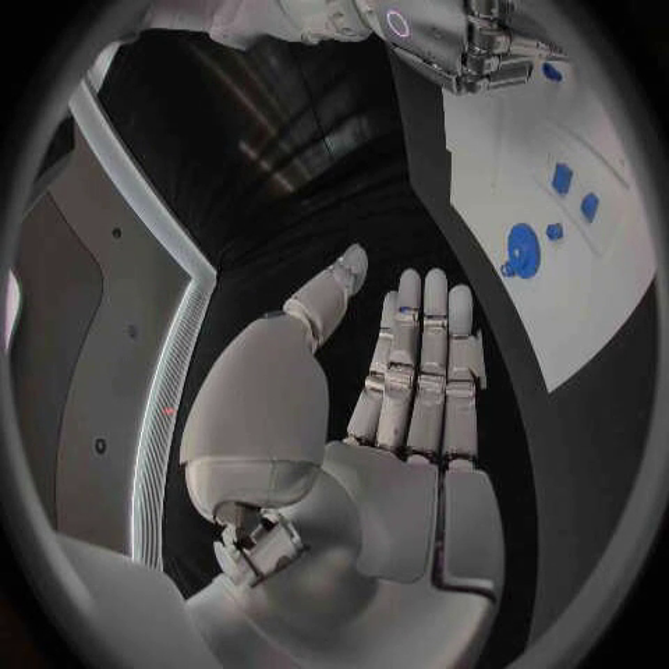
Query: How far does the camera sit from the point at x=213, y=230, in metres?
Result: 1.253 metres
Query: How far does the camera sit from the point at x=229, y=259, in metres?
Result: 1.423 metres
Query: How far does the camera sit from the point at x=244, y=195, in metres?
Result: 1.069 metres
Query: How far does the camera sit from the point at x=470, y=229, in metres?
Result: 0.328 metres
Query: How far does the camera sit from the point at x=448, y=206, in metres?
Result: 0.417 metres
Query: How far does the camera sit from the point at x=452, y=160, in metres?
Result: 0.292 metres
